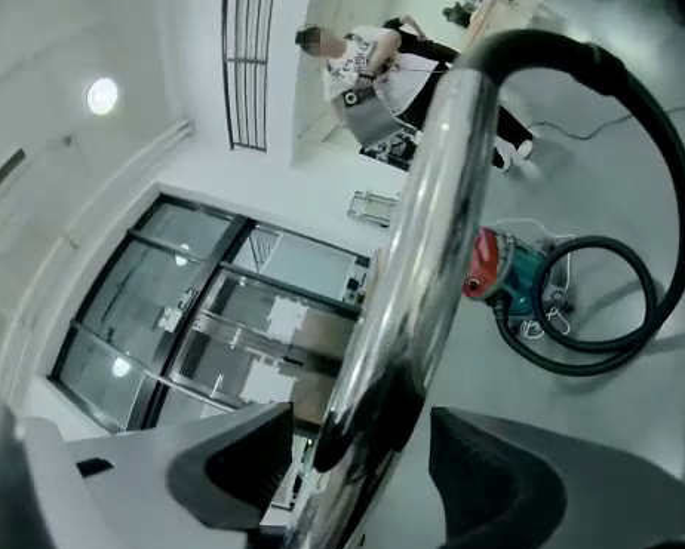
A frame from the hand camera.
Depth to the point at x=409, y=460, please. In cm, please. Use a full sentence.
The distance between the lens and the point at x=409, y=460 is 126 cm.
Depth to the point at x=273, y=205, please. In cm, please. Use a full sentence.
The distance between the lens and the point at x=273, y=205 is 352 cm.
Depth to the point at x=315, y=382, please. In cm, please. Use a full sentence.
The distance between the lens and the point at x=315, y=382 is 260 cm.
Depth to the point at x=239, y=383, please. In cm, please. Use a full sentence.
The distance between the lens and the point at x=239, y=383 is 244 cm.
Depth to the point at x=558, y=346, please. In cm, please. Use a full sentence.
The distance between the lens and the point at x=558, y=346 is 62 cm.
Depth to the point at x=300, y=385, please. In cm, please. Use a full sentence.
The distance between the lens and the point at x=300, y=385 is 256 cm.
